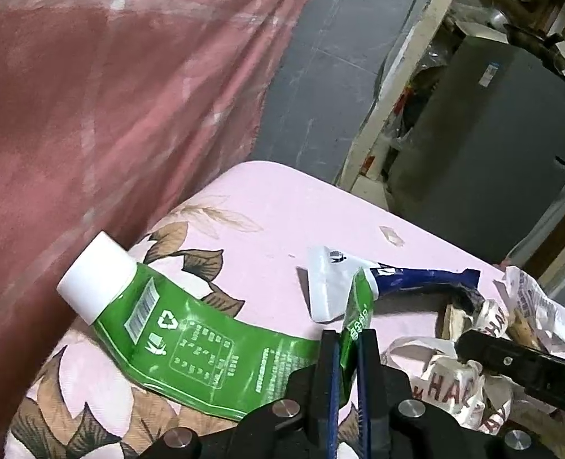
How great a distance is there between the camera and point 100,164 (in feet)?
0.524

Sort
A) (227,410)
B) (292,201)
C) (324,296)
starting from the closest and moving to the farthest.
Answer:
(227,410)
(324,296)
(292,201)

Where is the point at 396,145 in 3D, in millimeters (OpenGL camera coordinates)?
(540, 415, -1581)

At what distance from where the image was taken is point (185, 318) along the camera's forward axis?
14.1 cm

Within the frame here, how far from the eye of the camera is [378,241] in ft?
0.899

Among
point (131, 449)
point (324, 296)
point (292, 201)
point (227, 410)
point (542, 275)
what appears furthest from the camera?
point (542, 275)

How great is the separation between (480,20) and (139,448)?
2018 millimetres

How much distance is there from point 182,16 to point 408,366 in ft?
0.798

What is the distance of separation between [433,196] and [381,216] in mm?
924

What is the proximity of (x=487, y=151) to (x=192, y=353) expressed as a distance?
115.8 centimetres

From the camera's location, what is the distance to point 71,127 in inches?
4.96

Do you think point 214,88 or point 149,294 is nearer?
point 149,294

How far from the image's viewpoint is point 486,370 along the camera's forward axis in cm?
15.6

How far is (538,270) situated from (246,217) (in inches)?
40.62

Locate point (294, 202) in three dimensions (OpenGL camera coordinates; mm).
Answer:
(9, 21, -277)

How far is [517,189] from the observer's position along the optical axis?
1.041 metres

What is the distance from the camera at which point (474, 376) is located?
149mm

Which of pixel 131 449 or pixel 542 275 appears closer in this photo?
pixel 131 449

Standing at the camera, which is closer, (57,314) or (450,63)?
(57,314)

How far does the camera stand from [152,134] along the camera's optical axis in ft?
0.682

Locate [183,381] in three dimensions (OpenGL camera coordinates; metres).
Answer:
(-0.041, -0.059, -0.125)

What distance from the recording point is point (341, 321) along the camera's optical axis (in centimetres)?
18.8

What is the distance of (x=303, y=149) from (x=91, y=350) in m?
0.660
